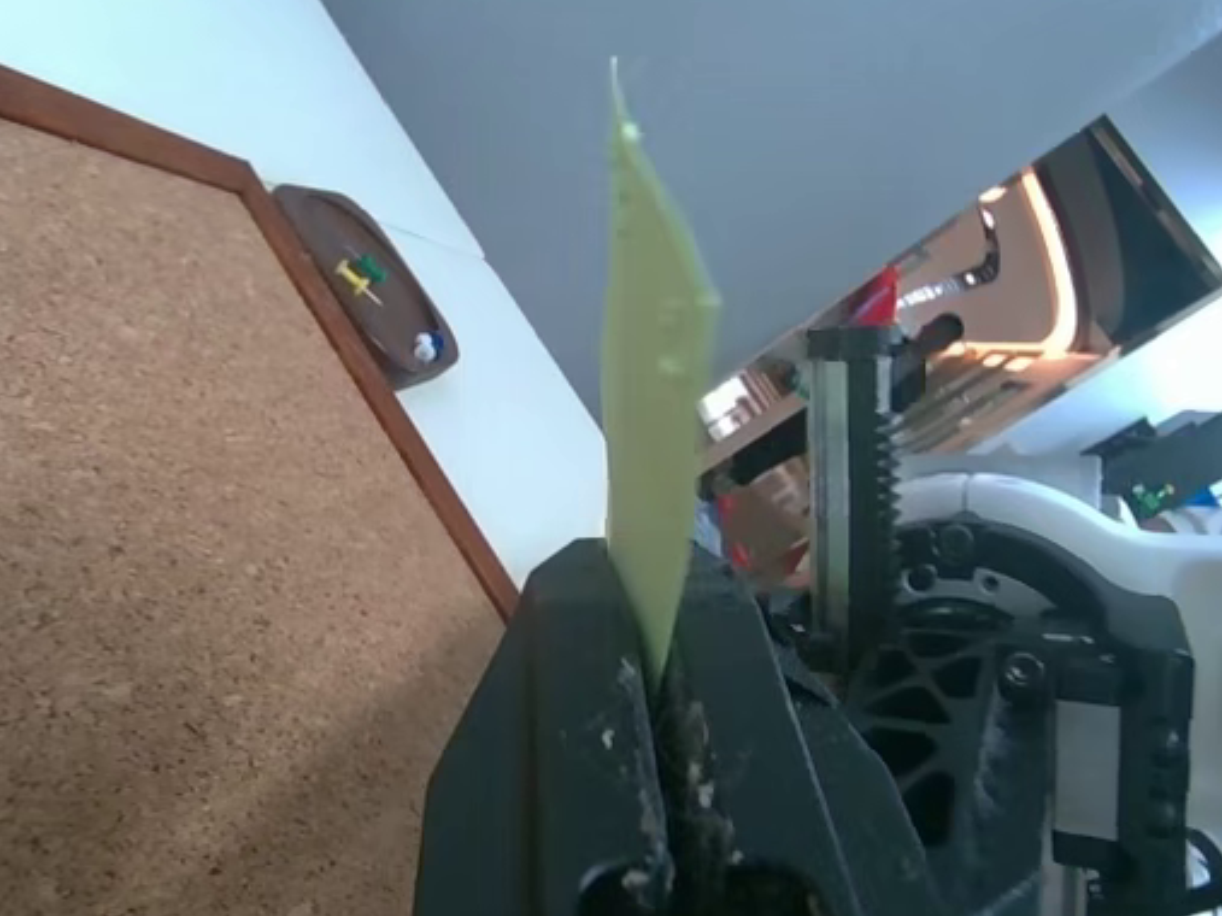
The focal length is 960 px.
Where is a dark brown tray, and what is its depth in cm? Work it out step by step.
Location: (377, 288)
Edges: (315, 189), (433, 376)
Apparent size = √((433 - 315)² + (376 - 189)²) = 221 px
Physical size ≈ 9.4 cm
Depth = focal length × physical size / apparent size = 960 × 9.4 / 221 = 40.8 cm
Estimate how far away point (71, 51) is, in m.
0.300
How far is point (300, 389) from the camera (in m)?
0.281
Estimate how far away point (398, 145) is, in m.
0.605
